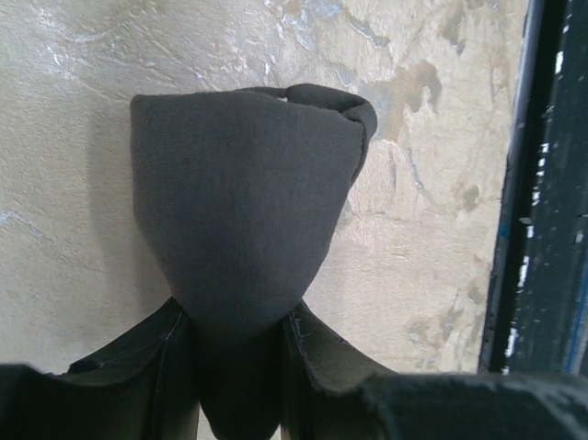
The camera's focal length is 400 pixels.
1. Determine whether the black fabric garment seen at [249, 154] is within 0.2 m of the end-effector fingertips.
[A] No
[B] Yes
B
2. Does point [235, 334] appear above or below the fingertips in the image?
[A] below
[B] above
A
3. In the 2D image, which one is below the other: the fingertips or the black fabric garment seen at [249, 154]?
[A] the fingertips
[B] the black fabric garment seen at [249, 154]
A
